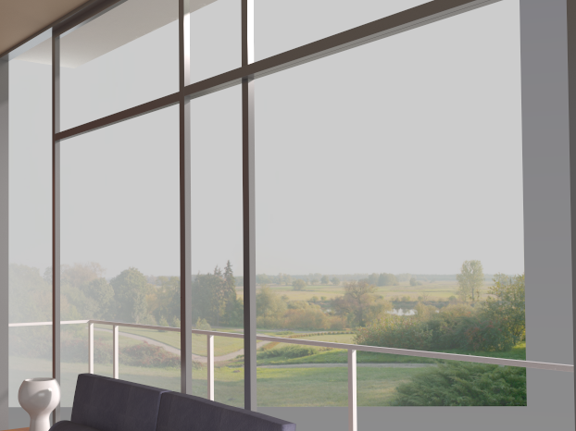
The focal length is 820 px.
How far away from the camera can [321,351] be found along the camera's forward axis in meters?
22.9

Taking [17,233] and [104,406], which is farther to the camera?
[17,233]

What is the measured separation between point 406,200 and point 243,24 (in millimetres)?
19615

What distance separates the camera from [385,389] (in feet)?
74.9

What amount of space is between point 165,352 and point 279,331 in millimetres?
3270

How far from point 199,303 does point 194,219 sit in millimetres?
2385

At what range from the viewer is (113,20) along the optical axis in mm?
5509

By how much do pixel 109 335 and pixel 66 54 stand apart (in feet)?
57.7

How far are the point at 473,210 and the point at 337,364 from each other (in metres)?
5.75

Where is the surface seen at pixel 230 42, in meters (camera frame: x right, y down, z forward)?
(-1.65, -4.93, 23.51)

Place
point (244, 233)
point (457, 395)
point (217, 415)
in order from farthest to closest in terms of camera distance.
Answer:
1. point (457, 395)
2. point (244, 233)
3. point (217, 415)

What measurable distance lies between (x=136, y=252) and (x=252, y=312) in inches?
779

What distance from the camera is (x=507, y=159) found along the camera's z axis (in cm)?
2325

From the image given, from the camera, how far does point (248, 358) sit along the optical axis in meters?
3.77

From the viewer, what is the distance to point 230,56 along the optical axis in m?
23.5

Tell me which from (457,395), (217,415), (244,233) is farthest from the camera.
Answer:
(457,395)

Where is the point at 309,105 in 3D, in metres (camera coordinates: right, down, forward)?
(0.61, -3.09, 23.38)

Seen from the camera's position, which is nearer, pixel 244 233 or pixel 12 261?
pixel 244 233

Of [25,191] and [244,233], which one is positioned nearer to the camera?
[244,233]

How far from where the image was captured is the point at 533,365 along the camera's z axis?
3.45 m

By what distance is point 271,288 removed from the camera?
23.0 meters

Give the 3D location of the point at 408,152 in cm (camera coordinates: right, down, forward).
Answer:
(338, -177, 2327)

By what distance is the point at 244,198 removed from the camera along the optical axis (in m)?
3.83
